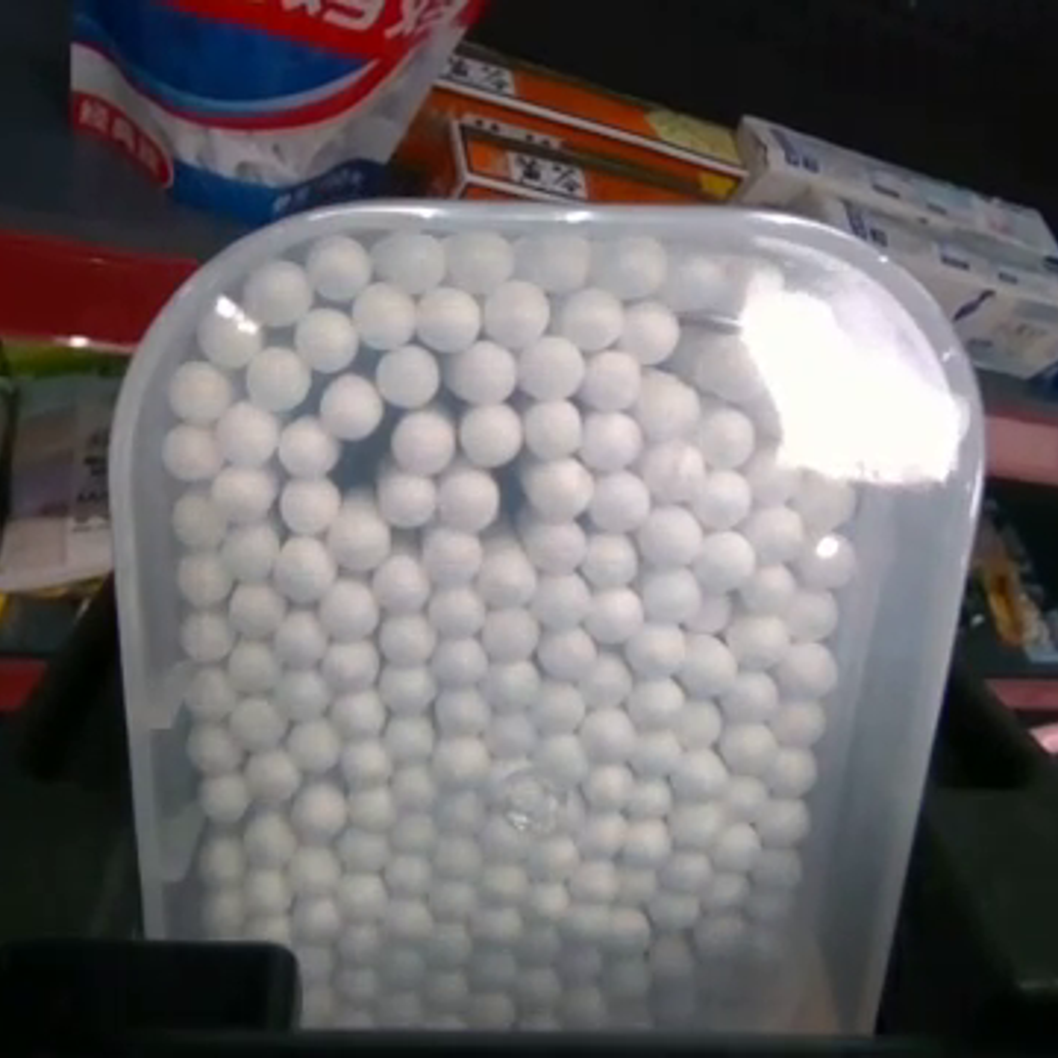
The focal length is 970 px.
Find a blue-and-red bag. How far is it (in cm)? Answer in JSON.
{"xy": [263, 72], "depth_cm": 33.7}
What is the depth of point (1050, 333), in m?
0.534
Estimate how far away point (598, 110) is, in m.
0.443
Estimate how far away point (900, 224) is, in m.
0.490
